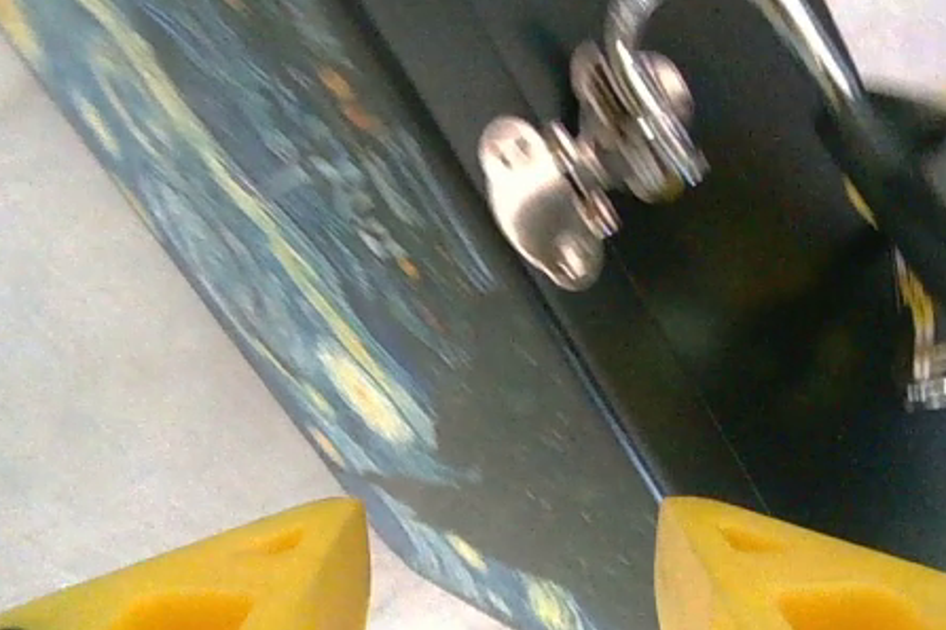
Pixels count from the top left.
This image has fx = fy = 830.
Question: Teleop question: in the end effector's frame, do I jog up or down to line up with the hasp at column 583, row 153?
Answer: You'd move up.

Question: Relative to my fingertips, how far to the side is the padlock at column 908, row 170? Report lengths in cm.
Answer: Something like 4.4 centimetres to the right.

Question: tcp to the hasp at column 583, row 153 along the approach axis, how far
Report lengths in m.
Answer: Something like 0.039 metres.

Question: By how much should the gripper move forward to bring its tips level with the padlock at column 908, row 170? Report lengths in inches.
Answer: About 0.7 inches, forward only.

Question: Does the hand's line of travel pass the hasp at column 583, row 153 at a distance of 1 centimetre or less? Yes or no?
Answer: no

